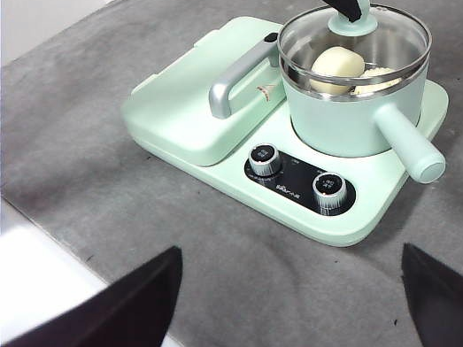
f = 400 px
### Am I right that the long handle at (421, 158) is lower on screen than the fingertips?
no

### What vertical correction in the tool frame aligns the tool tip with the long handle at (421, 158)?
0.046 m down

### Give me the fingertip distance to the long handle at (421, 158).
0.241 m

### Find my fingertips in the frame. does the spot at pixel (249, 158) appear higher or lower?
higher

